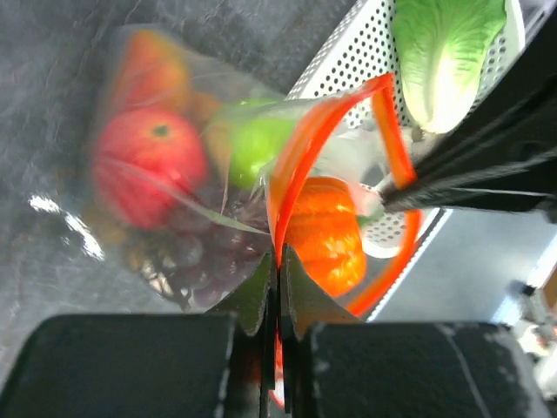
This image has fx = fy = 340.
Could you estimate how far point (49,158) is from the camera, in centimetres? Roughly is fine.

Its depth is about 29 cm.

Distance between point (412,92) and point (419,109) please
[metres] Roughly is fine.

I get 0.02 m.

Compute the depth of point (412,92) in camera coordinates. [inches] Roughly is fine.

16 in or so.

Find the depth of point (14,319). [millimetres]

Roughly 299 mm from the viewpoint.

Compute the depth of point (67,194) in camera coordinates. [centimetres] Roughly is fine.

Roughly 30 cm.

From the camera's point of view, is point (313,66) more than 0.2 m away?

Yes

